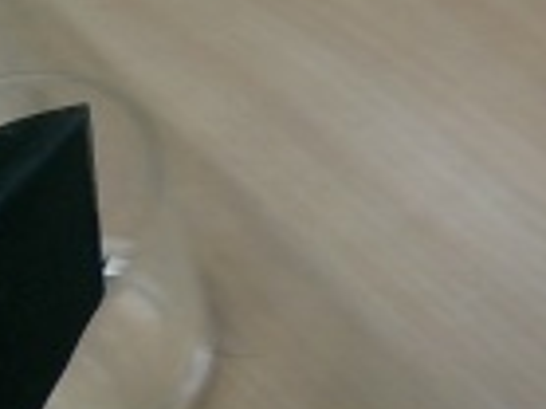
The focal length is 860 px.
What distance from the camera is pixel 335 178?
278mm

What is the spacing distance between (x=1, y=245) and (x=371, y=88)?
0.230 metres

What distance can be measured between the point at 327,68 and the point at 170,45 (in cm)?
6.1

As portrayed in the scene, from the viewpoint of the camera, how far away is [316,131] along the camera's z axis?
28.9 centimetres

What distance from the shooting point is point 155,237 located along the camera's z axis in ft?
0.624

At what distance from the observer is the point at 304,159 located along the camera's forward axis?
28.3 centimetres

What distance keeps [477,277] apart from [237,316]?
0.072 meters

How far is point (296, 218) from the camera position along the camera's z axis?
0.272 m

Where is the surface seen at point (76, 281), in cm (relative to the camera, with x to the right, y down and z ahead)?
(-2.1, 0.8, 9.4)

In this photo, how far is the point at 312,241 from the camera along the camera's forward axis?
10.49 inches

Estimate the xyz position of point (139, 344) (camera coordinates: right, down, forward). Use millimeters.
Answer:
(-31, 32, 208)

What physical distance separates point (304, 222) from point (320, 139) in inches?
1.28

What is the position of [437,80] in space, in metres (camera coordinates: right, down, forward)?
(0.058, -0.044, 0.294)

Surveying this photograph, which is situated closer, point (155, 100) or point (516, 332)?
point (516, 332)

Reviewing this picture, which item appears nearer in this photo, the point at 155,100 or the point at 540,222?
the point at 540,222

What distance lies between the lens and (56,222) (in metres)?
0.089

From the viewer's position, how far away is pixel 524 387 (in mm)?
234

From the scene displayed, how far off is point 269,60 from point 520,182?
10.1cm

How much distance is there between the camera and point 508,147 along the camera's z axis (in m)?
0.275

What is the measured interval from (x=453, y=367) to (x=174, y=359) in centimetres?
7.7
